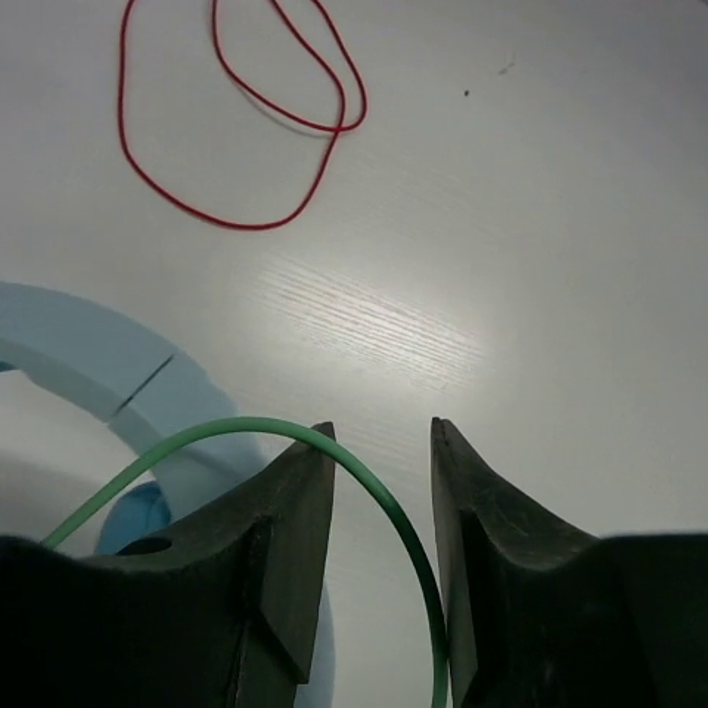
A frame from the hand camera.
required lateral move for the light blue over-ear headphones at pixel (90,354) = Left
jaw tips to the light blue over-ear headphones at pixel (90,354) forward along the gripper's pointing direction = 0.011 meters
